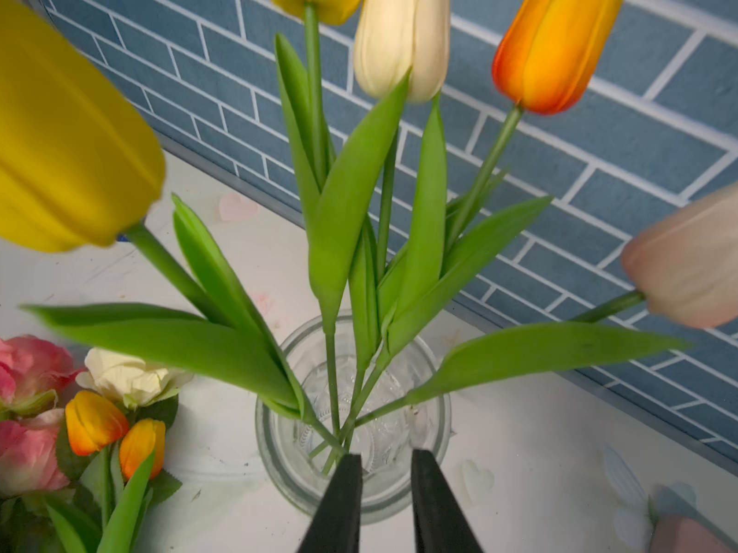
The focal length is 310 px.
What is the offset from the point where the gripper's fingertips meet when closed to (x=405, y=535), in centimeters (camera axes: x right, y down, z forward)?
(3.0, 16.7, 18.3)

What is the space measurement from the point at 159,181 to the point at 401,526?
12.66 inches

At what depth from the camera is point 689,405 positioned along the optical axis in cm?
33.7

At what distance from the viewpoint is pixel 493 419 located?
34.4cm

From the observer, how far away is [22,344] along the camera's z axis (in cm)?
24.3

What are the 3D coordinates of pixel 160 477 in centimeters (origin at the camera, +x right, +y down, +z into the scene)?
(-17.6, 15.9, 26.3)

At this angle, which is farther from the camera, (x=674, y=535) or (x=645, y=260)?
(x=674, y=535)

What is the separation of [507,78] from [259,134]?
38.5 centimetres

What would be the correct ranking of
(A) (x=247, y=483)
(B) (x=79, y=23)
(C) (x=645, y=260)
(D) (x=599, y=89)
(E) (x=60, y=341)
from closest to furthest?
(C) (x=645, y=260)
(D) (x=599, y=89)
(A) (x=247, y=483)
(E) (x=60, y=341)
(B) (x=79, y=23)

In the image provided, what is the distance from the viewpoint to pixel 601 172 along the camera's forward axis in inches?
9.47

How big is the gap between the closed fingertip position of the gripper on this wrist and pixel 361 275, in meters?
0.071

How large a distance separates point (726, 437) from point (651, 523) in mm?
137

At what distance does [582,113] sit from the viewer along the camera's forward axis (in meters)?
0.224

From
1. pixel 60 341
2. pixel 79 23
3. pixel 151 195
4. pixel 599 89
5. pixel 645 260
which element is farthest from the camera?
pixel 79 23

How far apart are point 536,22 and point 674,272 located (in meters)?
0.084

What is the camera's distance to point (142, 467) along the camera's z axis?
23.5cm

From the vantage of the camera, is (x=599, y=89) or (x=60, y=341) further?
(x=60, y=341)

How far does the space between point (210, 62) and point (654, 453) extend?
0.680m

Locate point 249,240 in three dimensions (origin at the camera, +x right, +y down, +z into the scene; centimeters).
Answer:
(-16.0, -4.4, 42.8)

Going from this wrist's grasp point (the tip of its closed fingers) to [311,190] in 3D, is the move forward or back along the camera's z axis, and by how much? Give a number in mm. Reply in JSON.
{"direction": "forward", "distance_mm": 27}

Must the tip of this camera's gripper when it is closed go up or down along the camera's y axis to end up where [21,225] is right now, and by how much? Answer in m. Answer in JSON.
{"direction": "up", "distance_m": 0.063}

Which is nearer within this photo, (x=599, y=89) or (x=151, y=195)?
(x=151, y=195)

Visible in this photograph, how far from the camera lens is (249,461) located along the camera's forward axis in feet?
0.950

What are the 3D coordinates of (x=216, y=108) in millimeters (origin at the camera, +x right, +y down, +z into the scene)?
(-206, -210, 433)

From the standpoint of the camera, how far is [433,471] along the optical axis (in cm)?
8.2

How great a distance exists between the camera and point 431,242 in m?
0.125

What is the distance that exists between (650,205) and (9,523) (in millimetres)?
518
